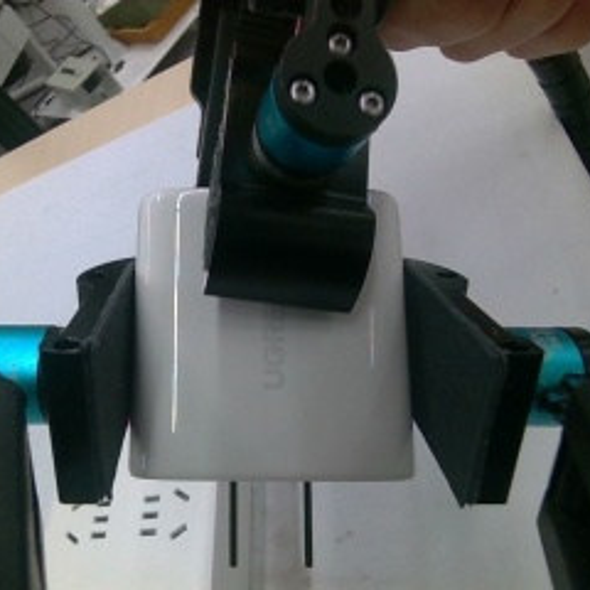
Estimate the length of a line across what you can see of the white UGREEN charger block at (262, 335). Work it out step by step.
True span ≈ 4.7 cm
Edges: (137, 334), (403, 337)
Span in pixels = √((403 - 137)² + (337 - 334)²) = 266 px
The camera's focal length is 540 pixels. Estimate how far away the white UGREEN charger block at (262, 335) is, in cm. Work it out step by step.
Distance from the camera = focal length · true span / span in pixels = 540 · 4.7 / 266 = 9.5 cm
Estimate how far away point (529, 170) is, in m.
0.246
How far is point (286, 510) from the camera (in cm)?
21.8
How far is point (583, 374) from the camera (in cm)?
7.6
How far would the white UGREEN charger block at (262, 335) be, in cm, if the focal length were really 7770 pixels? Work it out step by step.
Distance from the camera = focal length · true span / span in pixels = 7770 · 4.7 / 266 = 137.3 cm
